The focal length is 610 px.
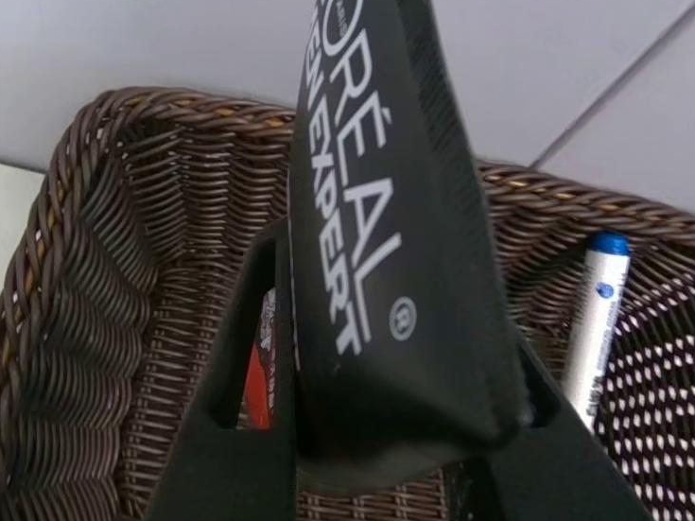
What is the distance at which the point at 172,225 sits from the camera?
0.28m

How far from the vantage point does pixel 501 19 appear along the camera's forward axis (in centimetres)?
19.2

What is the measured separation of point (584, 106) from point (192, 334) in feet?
0.65

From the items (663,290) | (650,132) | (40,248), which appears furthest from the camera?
(663,290)

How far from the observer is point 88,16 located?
21.0 centimetres

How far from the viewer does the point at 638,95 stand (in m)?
0.21

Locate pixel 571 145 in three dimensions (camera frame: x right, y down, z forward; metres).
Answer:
(0.086, -0.045, 0.243)

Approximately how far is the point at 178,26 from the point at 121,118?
0.04 m

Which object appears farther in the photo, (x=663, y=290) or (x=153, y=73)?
(x=663, y=290)

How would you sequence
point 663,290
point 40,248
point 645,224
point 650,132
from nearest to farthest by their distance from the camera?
point 40,248 < point 650,132 < point 645,224 < point 663,290

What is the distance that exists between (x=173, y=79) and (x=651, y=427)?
0.866ft

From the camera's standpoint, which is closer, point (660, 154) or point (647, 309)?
point (660, 154)

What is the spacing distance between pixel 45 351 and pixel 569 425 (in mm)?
177

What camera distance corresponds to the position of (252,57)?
22.0cm

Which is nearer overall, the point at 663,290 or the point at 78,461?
the point at 78,461

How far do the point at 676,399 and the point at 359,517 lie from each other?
15.4 centimetres

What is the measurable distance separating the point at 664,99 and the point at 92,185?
20.4cm

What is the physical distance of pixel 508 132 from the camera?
0.24 m

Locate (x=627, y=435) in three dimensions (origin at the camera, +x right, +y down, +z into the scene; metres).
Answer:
(0.135, 0.085, 0.306)

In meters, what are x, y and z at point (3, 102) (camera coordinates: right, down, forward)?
(-0.157, -0.072, 0.265)

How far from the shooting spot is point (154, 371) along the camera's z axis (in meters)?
0.28

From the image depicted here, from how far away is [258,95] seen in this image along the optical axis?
0.24 metres

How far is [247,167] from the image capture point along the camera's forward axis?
25.3 centimetres
